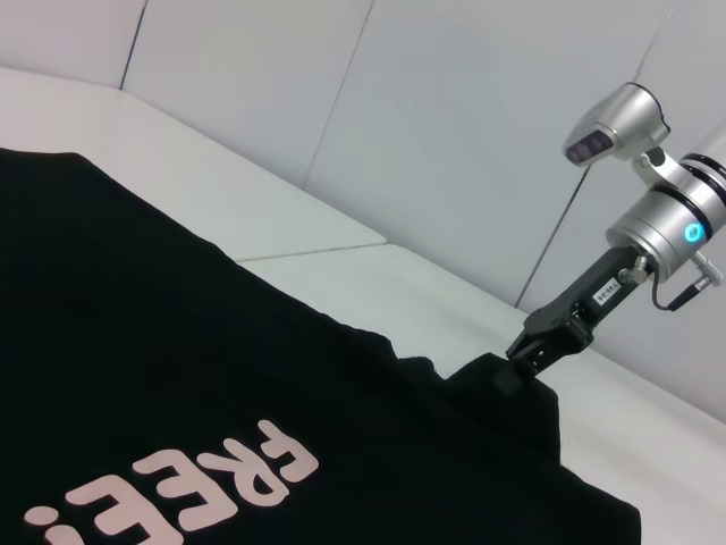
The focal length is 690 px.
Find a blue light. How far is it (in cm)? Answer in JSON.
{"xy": [694, 232], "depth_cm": 52.9}
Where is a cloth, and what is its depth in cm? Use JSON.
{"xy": [185, 405], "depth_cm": 40.2}
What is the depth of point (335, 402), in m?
0.469
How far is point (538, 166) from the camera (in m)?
0.856
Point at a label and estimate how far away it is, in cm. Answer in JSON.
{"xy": [608, 290], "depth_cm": 53.3}
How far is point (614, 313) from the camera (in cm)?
83.9
